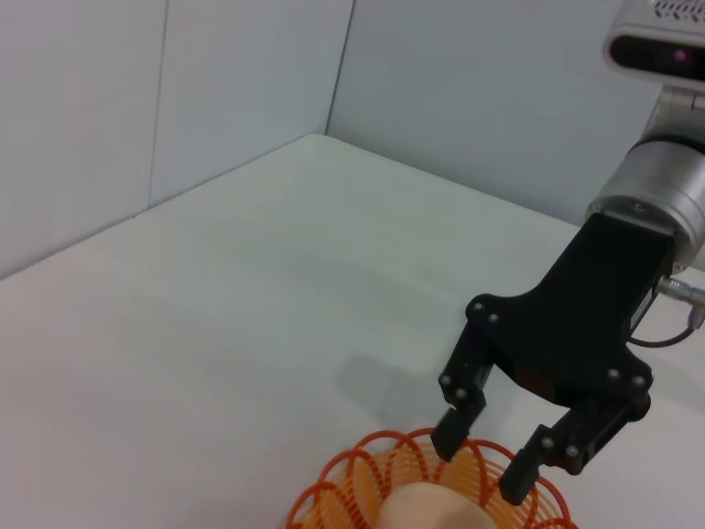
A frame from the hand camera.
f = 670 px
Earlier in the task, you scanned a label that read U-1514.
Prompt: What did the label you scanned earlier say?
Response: U-1514

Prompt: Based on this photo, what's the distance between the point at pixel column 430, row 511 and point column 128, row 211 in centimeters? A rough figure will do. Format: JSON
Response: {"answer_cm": 37}

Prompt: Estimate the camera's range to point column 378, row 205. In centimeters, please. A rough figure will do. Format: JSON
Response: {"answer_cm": 75}

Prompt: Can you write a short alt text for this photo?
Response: A black robot gripper hovers over an orange woven basket on a white surface.

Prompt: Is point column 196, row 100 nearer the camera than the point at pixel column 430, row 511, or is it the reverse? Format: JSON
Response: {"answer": "point at pixel column 430, row 511"}

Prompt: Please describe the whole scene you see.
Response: A robot arm with a black two-fingered gripper reaches in from the right over a plain white surface. Below it, at the bottom edge, is an orange basket with a looped rim holding a pale, rounded item. Plain light-coloured panels stand behind the surface.

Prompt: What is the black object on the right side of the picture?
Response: It is a robot gripper with two fingers.

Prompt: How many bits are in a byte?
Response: Eight bits

